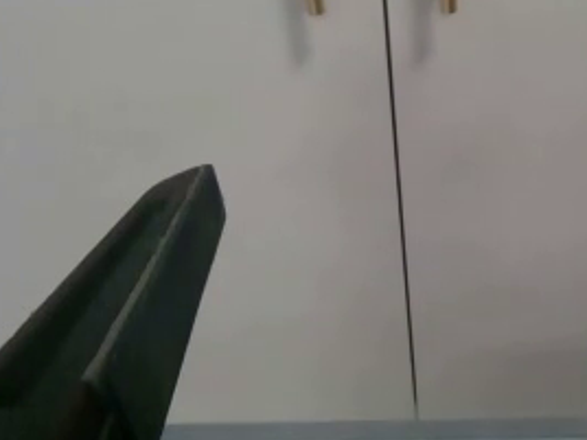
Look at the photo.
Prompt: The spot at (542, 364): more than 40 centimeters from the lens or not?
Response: yes

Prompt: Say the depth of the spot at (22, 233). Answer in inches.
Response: 24.4 inches, roughly.

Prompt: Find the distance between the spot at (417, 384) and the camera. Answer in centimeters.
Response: About 68.2 centimeters from the camera.

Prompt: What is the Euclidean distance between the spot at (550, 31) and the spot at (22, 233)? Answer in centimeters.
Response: 43.9 centimeters

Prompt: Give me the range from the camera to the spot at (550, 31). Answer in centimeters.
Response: 43.8 centimeters, roughly.

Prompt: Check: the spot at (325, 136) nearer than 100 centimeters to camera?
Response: yes

